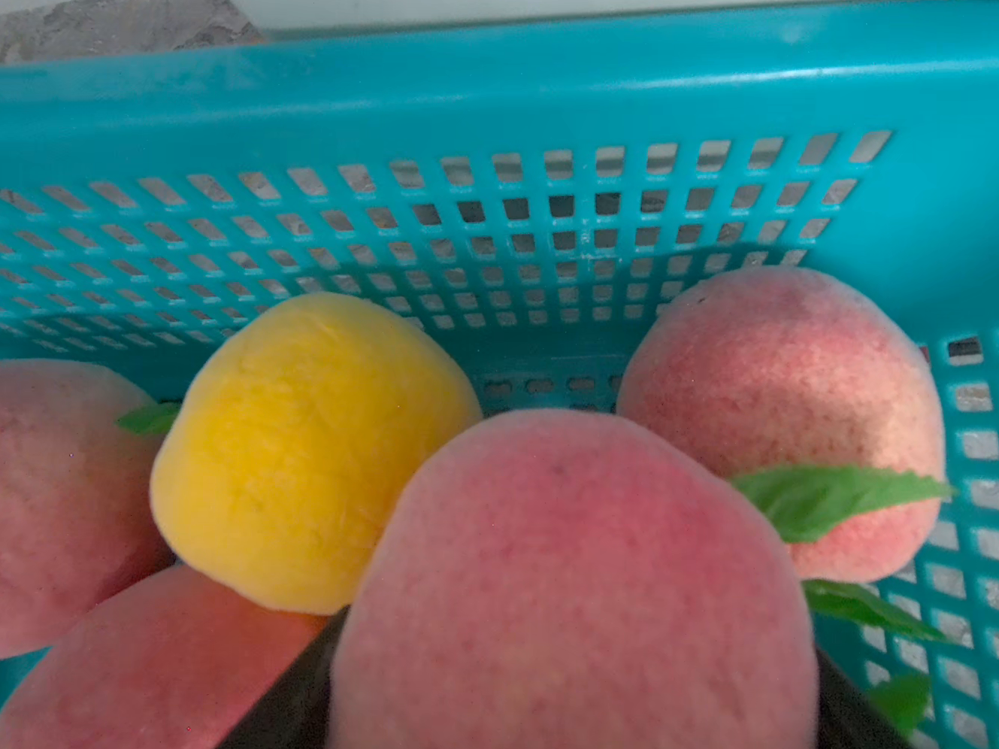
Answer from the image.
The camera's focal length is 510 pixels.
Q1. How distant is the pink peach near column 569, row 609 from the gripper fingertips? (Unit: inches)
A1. 1.5 in.

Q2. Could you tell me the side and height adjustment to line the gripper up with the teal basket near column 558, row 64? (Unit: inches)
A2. 0.0 in to the left; 3.5 in up.

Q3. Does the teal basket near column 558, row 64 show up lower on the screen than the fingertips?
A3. No.

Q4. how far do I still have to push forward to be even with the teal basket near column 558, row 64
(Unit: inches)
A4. 1.3 in.

